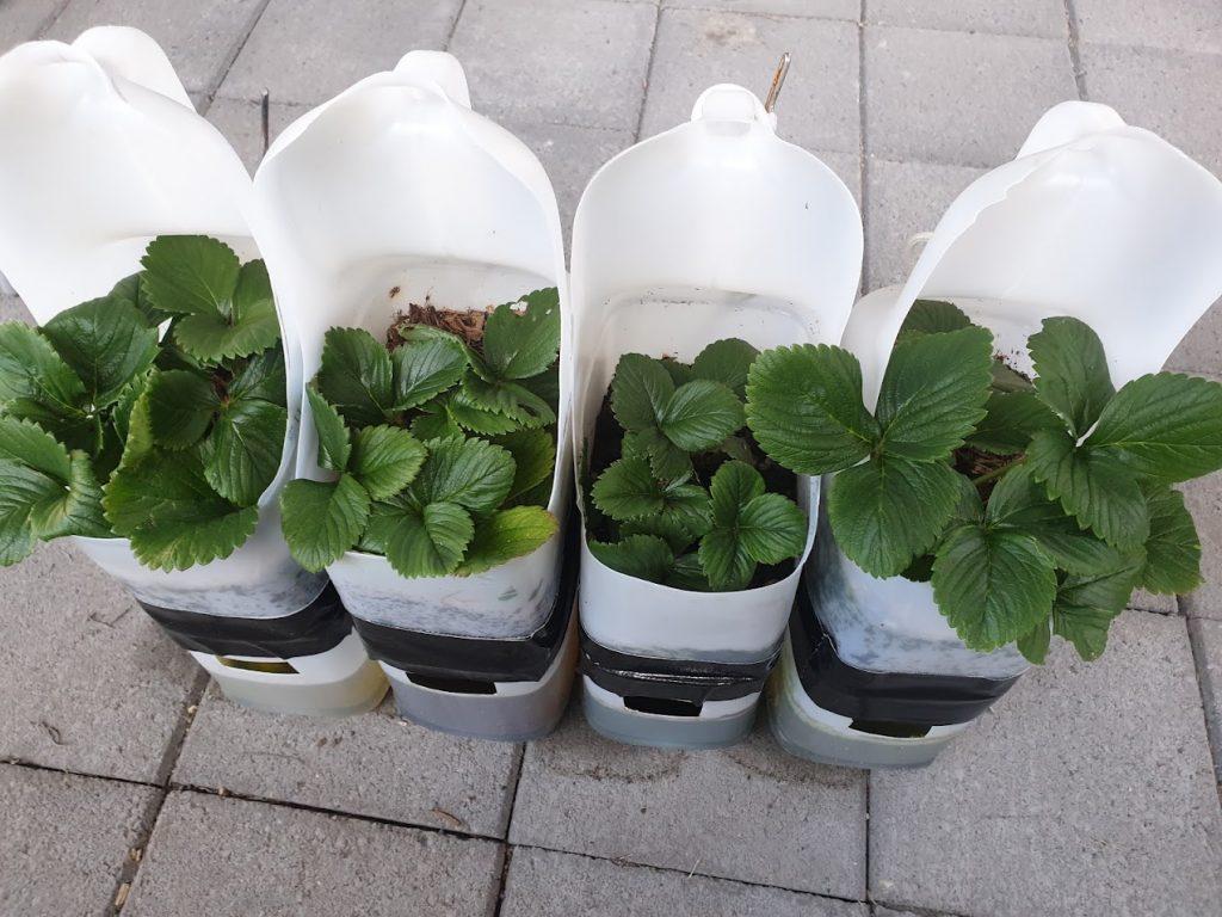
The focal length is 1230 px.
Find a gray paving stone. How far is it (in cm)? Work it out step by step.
Location: (696, 810)
Endpoints: (519, 782), (864, 834)
Apparent size = √((864 − 519)² + (834 − 782)²) = 349 px
Real size ≈ 21.0 cm
Depth = focal length × real size ÷ apparent size = 1230 × 21.0 ÷ 349 = 74.0 cm
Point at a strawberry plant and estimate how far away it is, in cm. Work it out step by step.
Location: (434, 442)
Endpoints: (314, 568), (559, 302)
Apparent size = √((559 − 314)² + (568 − 302)²) = 362 px
Real size ≈ 16.0 cm
Depth = focal length × real size ÷ apparent size = 1230 × 16.0 ÷ 362 = 54.4 cm
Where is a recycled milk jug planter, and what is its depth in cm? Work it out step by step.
Location: (378, 257)
Endpoints: (378, 77), (492, 736)
Apparent size = √((492 − 378)² + (736 − 77)²) = 669 px
Real size ≈ 30.9 cm
Depth = focal length × real size ÷ apparent size = 1230 × 30.9 ÷ 669 = 56.8 cm
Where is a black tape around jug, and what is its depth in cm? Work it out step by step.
Location: (882, 685)
Endpoints: (795, 654), (980, 713)
Apparent size = √((980 − 795)² + (713 − 654)²) = 194 px
Real size ≈ 9.8 cm
Depth = focal length × real size ÷ apparent size = 1230 × 9.8 ÷ 194 = 62.1 cm
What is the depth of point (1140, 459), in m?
0.490
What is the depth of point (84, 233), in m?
0.571
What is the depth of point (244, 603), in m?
0.585
